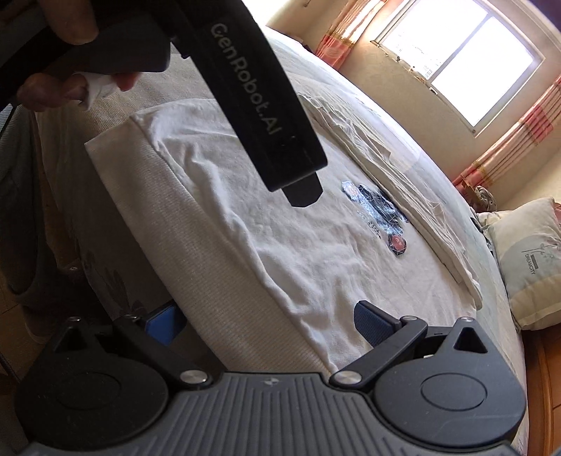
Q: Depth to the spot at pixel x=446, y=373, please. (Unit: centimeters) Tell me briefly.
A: I'd estimate 5.1 cm.
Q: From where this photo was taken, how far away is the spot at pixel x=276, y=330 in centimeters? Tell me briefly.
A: 13.4 cm, roughly.
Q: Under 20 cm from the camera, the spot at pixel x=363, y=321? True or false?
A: True
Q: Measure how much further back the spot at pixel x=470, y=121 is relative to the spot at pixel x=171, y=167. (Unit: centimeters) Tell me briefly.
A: I'd say 161.8 cm.
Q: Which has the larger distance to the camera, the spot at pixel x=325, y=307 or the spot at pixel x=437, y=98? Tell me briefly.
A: It's the spot at pixel x=437, y=98.
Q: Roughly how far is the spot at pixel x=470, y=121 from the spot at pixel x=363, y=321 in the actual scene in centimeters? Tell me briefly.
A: 276.1 cm or so.
